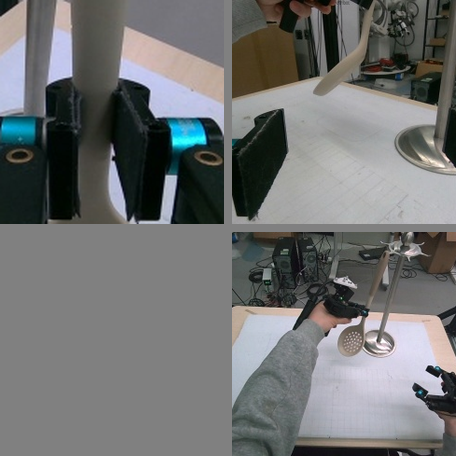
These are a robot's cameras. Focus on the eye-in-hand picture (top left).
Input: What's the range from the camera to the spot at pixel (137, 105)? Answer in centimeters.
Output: Estimated at 9.1 centimeters.
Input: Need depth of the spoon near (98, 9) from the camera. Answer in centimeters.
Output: Looks like 8.6 centimeters.
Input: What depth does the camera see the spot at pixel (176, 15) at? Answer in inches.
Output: I'd estimate 69.8 inches.
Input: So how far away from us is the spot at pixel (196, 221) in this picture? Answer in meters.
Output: Estimated at 0.075 meters.
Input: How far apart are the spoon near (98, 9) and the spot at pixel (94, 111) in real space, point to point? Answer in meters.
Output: 0.033 meters or so.
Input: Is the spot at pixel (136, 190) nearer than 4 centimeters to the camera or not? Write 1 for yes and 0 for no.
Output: 0
